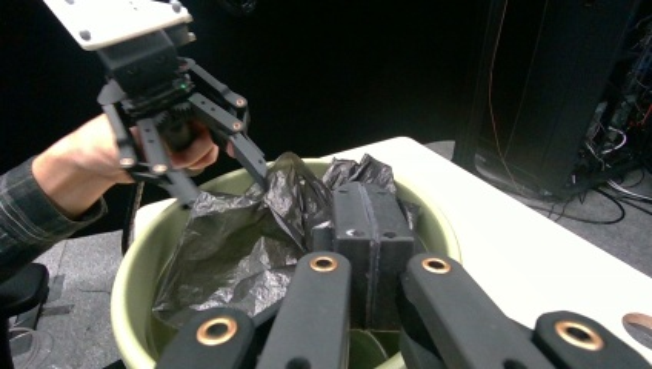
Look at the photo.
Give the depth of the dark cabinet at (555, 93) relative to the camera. 1412 millimetres.
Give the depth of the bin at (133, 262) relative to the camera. 213 millimetres.
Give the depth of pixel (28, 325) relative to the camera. 1157 millimetres.
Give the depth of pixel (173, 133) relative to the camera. 262 millimetres.
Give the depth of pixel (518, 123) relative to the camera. 1572 millimetres.
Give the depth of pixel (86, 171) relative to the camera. 297 millimetres.
